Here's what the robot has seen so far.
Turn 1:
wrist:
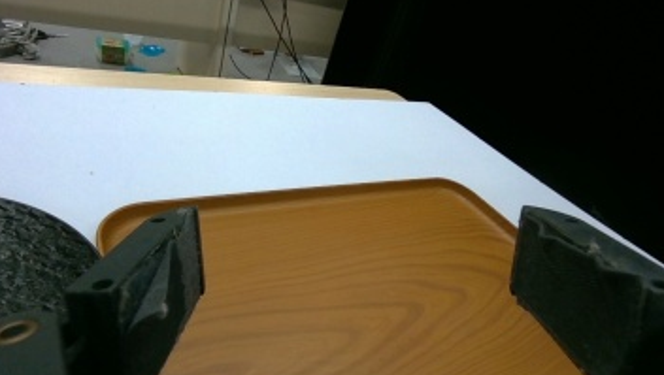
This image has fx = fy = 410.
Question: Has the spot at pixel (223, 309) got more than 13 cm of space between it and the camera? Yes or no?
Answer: Yes.

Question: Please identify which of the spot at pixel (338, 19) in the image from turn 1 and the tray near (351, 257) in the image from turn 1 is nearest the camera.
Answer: The tray near (351, 257) in the image from turn 1.

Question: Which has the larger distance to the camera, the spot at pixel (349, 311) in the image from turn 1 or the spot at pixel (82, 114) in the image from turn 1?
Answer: The spot at pixel (82, 114) in the image from turn 1.

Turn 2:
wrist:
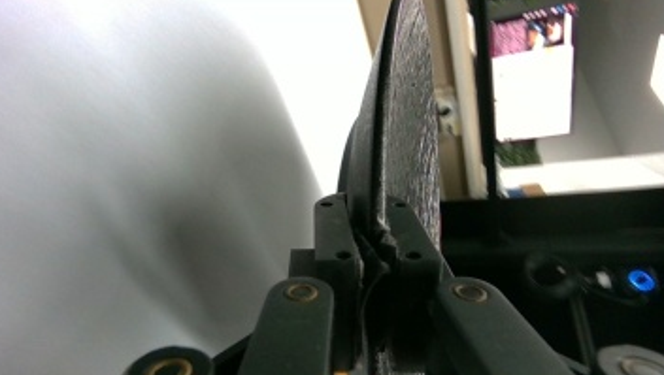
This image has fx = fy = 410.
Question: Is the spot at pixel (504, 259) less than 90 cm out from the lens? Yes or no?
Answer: No.

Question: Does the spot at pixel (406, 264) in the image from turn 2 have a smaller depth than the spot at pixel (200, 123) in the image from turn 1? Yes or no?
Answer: Yes.

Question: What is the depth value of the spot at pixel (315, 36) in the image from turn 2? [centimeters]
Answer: 28.6 cm.

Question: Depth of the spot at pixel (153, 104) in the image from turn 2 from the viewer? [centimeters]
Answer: 13.6 cm.

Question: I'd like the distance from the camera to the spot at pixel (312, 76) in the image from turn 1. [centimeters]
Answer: 179.3 cm.

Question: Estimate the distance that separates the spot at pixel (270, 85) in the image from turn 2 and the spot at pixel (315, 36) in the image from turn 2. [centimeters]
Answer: 8.9 cm.

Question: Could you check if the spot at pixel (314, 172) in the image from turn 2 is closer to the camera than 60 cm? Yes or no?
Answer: Yes.

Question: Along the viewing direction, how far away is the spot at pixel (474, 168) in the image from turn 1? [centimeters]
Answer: 56.1 cm.

